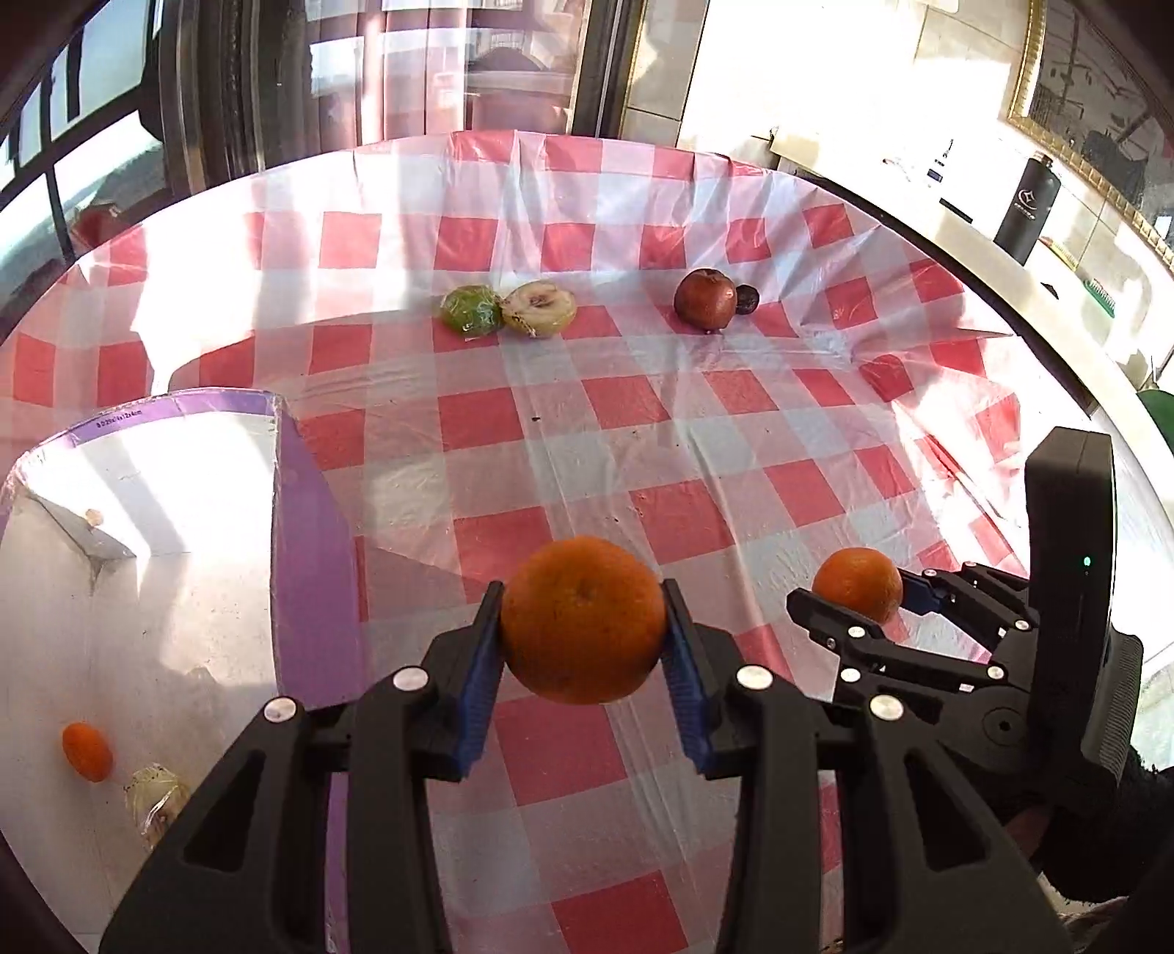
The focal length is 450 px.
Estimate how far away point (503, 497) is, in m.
0.282
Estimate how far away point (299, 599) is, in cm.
12.6
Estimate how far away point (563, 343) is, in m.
0.385
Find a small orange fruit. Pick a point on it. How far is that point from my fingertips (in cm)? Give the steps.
Where the fingertips would meet: at (583, 601), depth ≈ 13.1 cm
Small orange fruit: at (580, 607), depth ≈ 9.5 cm
Forward = object depth - fingertip depth = 9.5 - 13.1 = -3.6 cm
Right of the fingertips ≈ -0.1 cm
Down from the fingertips ≈ -0.8 cm
Total distance = √(forward² + right² + down²) = √((-3.6)² + (-0.1)² + (-0.8)²) = 3.7 cm
